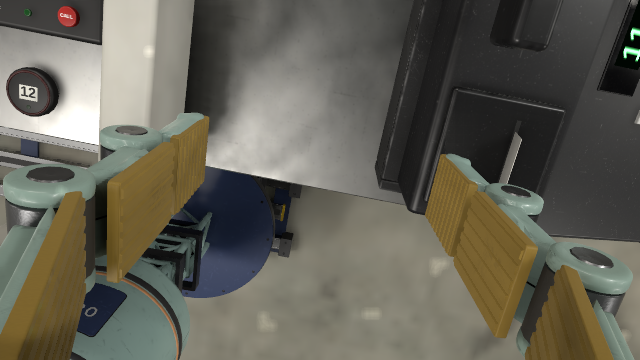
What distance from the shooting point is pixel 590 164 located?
468mm

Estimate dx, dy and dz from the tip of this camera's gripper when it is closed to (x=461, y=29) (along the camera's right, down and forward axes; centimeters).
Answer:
(13.0, -13.9, 22.4)

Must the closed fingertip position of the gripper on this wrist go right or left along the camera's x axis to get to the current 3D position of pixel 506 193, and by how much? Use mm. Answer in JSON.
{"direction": "right", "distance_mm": 69}

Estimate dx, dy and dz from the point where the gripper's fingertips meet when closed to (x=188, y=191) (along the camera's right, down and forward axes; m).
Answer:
(-0.056, 0.004, -0.004)

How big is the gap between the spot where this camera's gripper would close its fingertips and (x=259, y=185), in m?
1.143

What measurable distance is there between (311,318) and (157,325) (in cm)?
101.8

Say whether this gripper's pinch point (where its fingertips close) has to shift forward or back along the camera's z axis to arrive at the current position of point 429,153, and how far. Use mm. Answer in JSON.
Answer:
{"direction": "forward", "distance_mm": 260}

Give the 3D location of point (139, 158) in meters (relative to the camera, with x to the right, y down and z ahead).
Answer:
(-0.058, -0.007, 0.147)

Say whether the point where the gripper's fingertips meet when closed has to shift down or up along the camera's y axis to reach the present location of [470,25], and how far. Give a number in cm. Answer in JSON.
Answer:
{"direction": "up", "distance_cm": 14.2}

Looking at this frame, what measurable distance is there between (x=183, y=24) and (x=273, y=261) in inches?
49.15

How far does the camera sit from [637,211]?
1.669 feet

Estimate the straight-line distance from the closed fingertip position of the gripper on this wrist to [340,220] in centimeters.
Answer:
143.0

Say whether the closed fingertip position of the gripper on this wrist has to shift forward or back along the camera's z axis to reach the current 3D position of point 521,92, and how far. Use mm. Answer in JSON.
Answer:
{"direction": "forward", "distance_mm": 237}

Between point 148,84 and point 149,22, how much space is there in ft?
0.201

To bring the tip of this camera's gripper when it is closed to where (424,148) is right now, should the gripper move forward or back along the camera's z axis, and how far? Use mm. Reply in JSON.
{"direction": "forward", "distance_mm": 263}

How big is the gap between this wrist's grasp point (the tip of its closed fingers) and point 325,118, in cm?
46.5

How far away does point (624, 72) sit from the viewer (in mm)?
436

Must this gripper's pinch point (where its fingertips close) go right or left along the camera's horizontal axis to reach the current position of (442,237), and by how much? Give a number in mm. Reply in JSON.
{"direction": "right", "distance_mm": 52}

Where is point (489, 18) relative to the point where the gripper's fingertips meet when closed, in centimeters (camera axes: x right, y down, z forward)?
(15.4, -14.8, 21.8)

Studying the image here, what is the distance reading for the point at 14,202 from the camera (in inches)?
4.40
